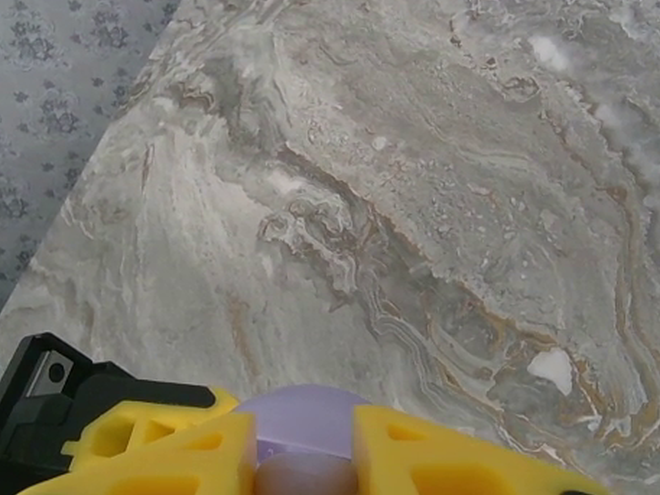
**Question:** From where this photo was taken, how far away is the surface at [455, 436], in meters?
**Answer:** 0.081 m

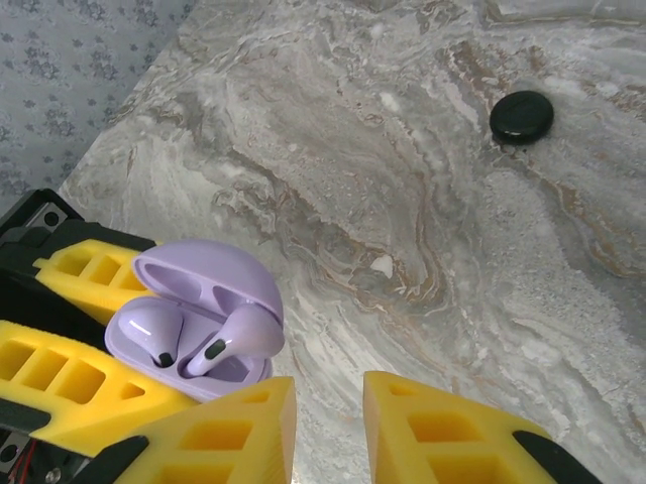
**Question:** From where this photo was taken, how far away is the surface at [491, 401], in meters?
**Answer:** 0.270 m

